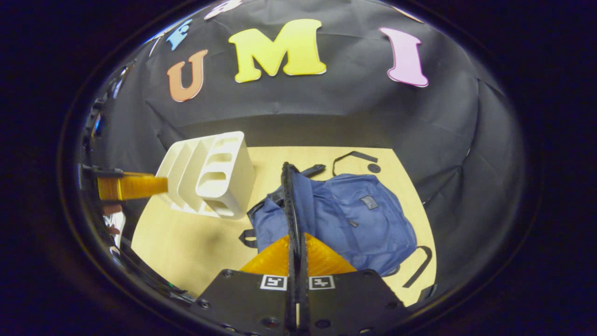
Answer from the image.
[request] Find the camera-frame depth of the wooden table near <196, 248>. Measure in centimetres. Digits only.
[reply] 39.1
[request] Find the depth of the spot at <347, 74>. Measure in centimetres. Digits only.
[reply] 38.8
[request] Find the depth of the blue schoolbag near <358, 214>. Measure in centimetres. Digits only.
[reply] 38.4
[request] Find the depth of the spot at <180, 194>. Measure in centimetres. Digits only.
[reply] 38.2
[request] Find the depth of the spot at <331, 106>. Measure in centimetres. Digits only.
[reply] 50.8
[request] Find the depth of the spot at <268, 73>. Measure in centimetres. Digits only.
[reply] 43.7
